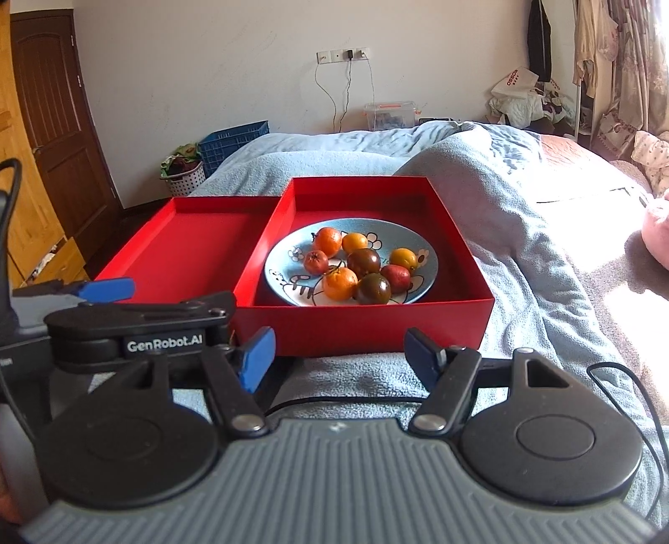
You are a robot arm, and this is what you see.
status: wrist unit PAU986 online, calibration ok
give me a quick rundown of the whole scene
A robot gripper with black and blue jaws is in front of a bed covered with a light blue blanket. On the bed is an open red box holding a plate of small tomato-like fruit in orange, red, yellow and dark brown. Behind it are a pale wall with outlets, a brown door, some baskets and curtains.

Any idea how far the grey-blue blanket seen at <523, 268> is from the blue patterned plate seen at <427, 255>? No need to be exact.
0.20 meters

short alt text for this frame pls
Gripper facing a plate of small round fruit in a red box on a bed

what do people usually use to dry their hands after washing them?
A towel

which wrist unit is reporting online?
PAU986

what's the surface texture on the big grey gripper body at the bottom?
Parallel ridges

